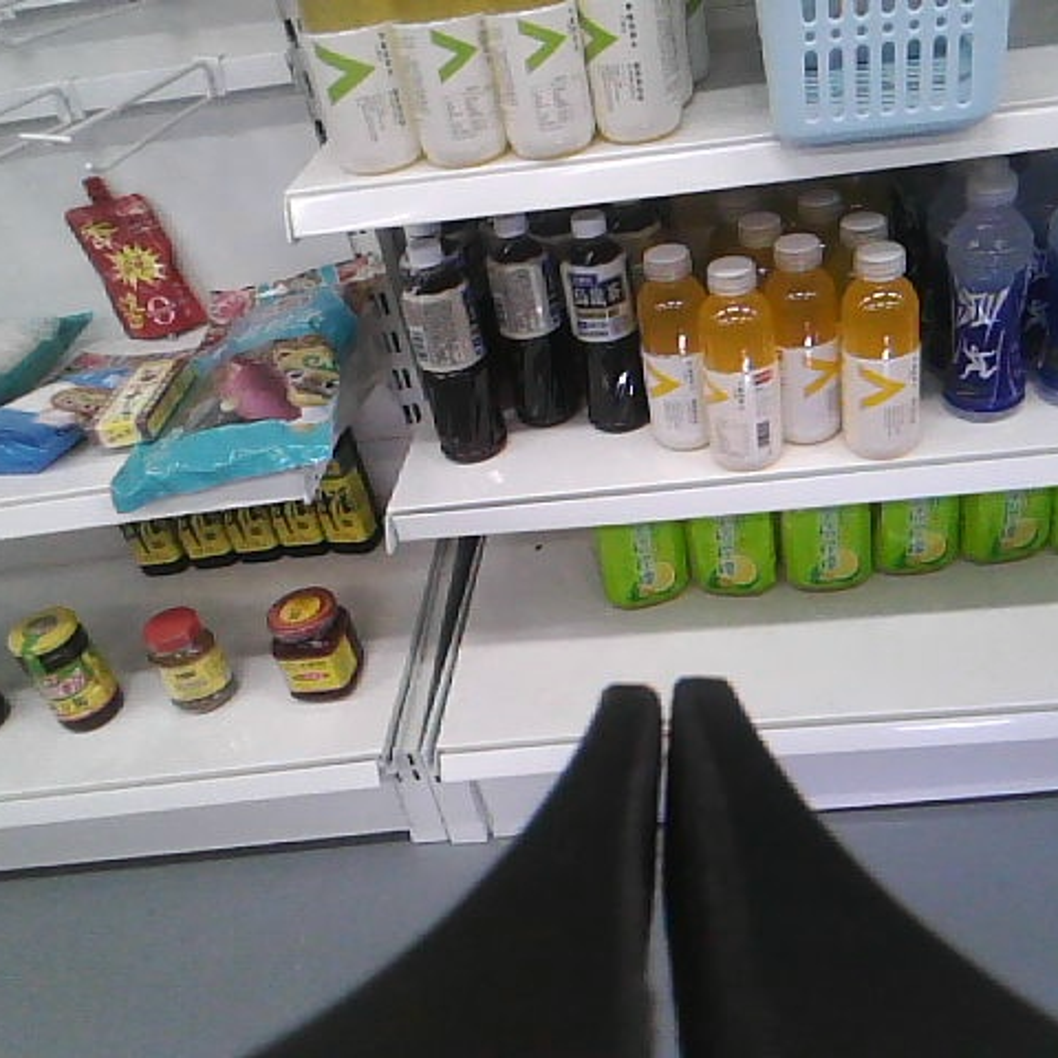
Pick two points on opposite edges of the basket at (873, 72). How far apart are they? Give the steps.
Real size ≈ 15.5 cm
Edges: (765, 72), (999, 72)
Apparent size = 999 - 765 = 234 px
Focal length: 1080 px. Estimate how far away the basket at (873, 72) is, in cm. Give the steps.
Depth = focal length · real size / apparent size = 1080 · 15.5 / 234 = 71.5 cm
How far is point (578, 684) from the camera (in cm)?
115.0
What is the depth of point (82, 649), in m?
1.147
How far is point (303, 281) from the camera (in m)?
1.211
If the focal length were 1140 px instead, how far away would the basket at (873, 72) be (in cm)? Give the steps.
Depth = focal length · real size / apparent size = 1140 · 15.5 / 234 = 75.5 cm
